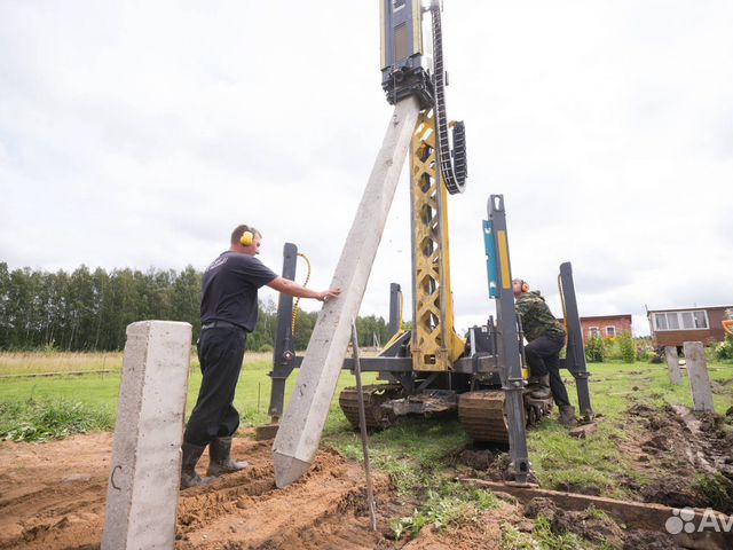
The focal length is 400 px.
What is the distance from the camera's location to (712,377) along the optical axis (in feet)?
39.2

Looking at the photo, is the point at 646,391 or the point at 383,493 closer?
the point at 383,493

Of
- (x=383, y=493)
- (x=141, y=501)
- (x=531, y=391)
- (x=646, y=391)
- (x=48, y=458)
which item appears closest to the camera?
(x=141, y=501)

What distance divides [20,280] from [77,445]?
61.8 metres

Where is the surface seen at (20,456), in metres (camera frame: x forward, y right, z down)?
(4.99, -4.19, 2.20)

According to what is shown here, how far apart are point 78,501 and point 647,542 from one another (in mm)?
4144

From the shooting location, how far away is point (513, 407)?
3.90 meters

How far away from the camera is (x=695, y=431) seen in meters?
5.71

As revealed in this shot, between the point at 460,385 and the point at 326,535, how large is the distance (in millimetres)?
4067

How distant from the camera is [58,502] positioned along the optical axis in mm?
3336

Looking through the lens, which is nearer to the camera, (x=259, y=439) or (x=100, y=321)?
(x=259, y=439)

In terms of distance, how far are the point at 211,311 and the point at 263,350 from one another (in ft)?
159

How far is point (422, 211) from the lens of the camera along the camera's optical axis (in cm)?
610

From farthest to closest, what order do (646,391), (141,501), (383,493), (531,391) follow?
(646,391)
(531,391)
(383,493)
(141,501)

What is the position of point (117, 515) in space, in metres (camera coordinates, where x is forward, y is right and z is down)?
(1.89, -1.15, 1.11)

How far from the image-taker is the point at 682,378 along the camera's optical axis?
11.4 m

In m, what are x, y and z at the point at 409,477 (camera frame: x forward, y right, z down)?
(3.84, 0.41, 1.92)

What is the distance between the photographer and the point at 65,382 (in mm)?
15593

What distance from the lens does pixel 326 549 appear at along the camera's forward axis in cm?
246

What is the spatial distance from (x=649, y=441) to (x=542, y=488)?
2.43 m

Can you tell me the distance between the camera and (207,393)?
339cm

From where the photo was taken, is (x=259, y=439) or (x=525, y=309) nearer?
(x=259, y=439)

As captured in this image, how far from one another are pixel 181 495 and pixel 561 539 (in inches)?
110
